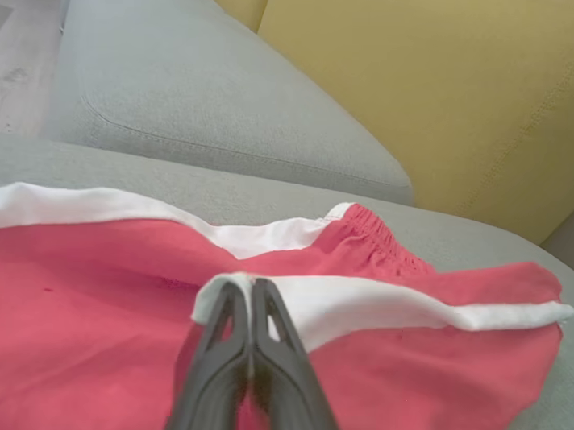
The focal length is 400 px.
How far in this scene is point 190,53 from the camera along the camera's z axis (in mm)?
677

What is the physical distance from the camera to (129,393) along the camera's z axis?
0.12 meters

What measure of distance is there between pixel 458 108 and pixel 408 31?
0.756ft

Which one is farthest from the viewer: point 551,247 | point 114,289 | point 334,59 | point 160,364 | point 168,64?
point 334,59

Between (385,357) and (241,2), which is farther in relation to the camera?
(241,2)

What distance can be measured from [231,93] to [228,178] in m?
0.30

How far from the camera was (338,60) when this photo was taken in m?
1.04

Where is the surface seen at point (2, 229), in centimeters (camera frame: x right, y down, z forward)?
(-11.4, 0.5, 14.8)

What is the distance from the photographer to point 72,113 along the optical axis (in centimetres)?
46.5

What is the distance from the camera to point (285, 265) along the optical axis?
8.39 inches

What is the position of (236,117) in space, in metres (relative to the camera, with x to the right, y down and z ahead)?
(-0.068, -0.129, 0.543)

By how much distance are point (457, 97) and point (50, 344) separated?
2.464 ft

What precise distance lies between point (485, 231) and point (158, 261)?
462mm

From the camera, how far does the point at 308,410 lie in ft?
0.21

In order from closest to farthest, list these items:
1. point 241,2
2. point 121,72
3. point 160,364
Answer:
point 160,364 → point 121,72 → point 241,2

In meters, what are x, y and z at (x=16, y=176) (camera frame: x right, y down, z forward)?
(-0.156, -0.023, 0.216)

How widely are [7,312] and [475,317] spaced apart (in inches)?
8.64

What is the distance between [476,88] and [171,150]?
1.717 feet

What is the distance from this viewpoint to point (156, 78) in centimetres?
53.8

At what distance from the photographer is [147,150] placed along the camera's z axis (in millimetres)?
450

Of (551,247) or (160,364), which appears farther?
(551,247)

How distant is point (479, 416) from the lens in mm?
169

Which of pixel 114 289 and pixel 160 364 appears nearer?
pixel 160 364
